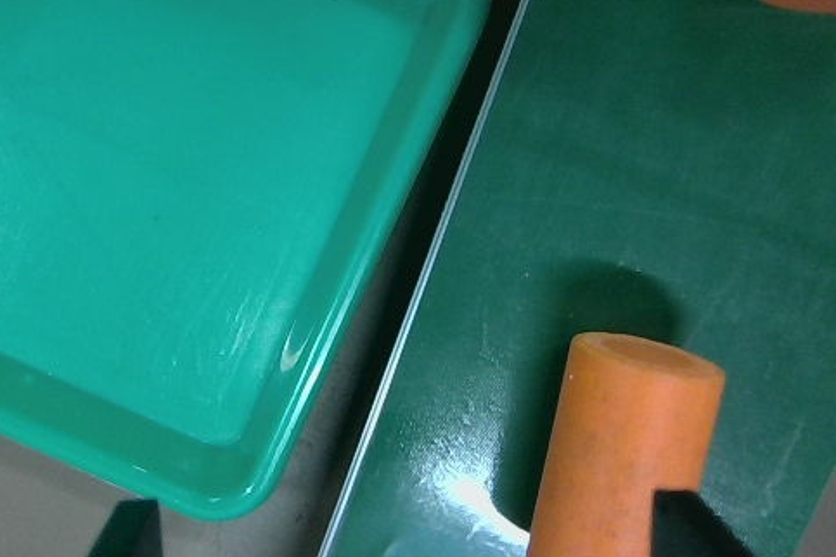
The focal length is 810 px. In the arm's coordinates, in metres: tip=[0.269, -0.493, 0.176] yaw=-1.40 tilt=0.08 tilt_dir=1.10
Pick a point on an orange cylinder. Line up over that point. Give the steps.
Orange cylinder: pixel (639, 396)
Going straight down, the gripper lands at: (398, 371)
Gap right in the image ≈ 0.071 m
Gap up in the image ≈ 0.000 m
Image right, in the arm's axes = (cos(yaw), sin(yaw)) = (cos(-1.40), sin(-1.40)) = (0.170, -0.985)
Image up, in the arm's axes = (-sin(yaw), cos(yaw)) = (0.985, 0.170)
Move = gap right × image right + gap up × image up = 0.071 × (0.170, -0.985) + 0.000 × (0.985, 0.170) = (0.012, -0.070) m
New position = tip + move = (0.269, -0.493) + (0.012, -0.070) = (0.281, -0.563) m
Distance to move = √(0.012² + (-0.070)²) = 0.071 m
Lined up before the move (within 0.02 m)? 0.071 ≥ 0.02, so no
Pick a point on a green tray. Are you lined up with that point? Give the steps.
Green tray: pixel (123, 68)
Going straight down, the gripper lands at: (398, 371)
Gap right in the image ≈ -0.109 m
Gap up in the image ≈ 0.111 m
Image right, in the arm's axes = (cos(yaw), sin(yaw)) = (cos(-1.40), sin(-1.40)) = (0.170, -0.985)
Image up, in the arm's axes = (-sin(yaw), cos(yaw)) = (0.985, 0.170)
Move = gap right × image right + gap up × image up = -0.109 × (0.170, -0.985) + 0.111 × (0.985, 0.170) = (0.091, 0.126) m
New position = tip + move = (0.269, -0.493) + (0.091, 0.126) = (0.360, -0.367) m
Distance to move = √(0.091² + 0.126²) = 0.155 m
Lined up (within 0.02 m)? 0.155 ≥ 0.02, so no
